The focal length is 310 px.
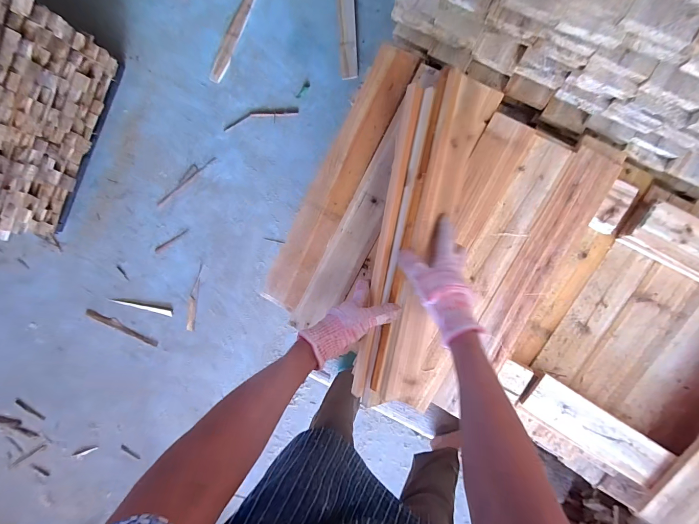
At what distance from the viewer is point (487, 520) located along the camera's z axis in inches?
11.07

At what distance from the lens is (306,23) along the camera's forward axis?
1.45 metres

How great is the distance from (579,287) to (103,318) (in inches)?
83.52

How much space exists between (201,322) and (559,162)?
1.66 meters

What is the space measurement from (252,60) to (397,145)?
1.41 metres

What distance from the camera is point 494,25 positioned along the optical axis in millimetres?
419

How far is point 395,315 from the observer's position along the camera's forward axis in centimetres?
44.3

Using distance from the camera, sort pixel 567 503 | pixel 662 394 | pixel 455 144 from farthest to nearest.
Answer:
pixel 567 503 → pixel 662 394 → pixel 455 144

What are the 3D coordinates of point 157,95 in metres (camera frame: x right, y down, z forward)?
(-0.969, -0.838, 1.575)

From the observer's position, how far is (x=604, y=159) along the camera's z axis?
49.2cm

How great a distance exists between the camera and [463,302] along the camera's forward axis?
40.8 centimetres

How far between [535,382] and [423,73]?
22.29 inches

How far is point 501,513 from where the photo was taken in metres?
0.28

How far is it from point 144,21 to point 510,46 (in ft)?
5.96

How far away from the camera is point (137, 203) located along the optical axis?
1.59 m

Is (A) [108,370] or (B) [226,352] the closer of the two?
(B) [226,352]

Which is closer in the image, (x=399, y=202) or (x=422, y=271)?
(x=422, y=271)

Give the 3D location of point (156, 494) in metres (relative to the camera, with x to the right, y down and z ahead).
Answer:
(-0.167, 0.201, 0.271)

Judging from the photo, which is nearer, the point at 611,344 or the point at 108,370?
the point at 611,344

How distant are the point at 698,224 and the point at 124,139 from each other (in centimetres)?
209.7

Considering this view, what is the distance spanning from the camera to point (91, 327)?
1752 millimetres

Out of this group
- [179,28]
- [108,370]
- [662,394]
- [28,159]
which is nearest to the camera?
[662,394]

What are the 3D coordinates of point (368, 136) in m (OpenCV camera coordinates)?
(0.032, -0.215, 0.534)
